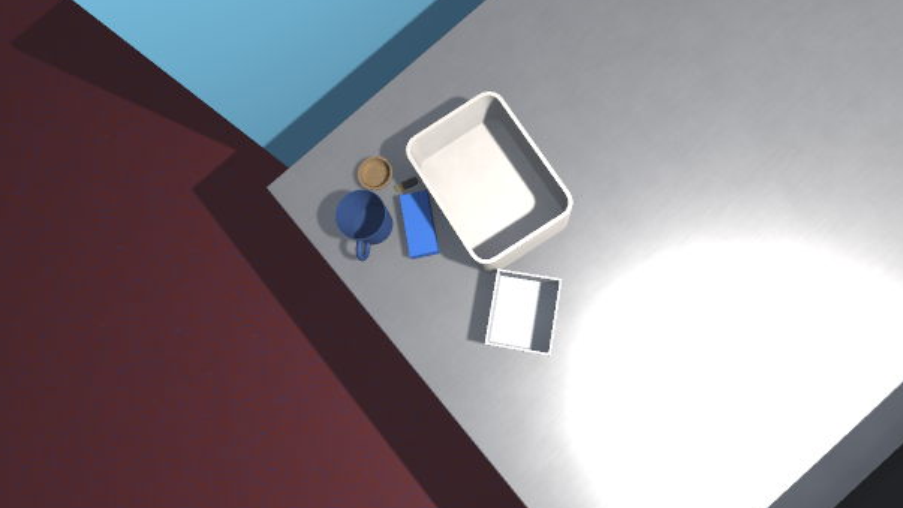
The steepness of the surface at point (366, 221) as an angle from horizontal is 1 deg.
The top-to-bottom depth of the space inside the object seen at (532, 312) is 2 inches.
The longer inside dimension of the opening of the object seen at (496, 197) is 9 inches.
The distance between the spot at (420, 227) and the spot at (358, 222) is 5 inches.
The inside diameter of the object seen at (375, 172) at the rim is 2 inches.
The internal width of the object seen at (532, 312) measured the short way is 4 inches.
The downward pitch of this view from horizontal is 76 deg.
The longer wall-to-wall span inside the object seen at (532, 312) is 4 inches.
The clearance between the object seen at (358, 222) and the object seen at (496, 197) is 3 inches.
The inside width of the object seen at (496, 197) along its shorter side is 7 inches.
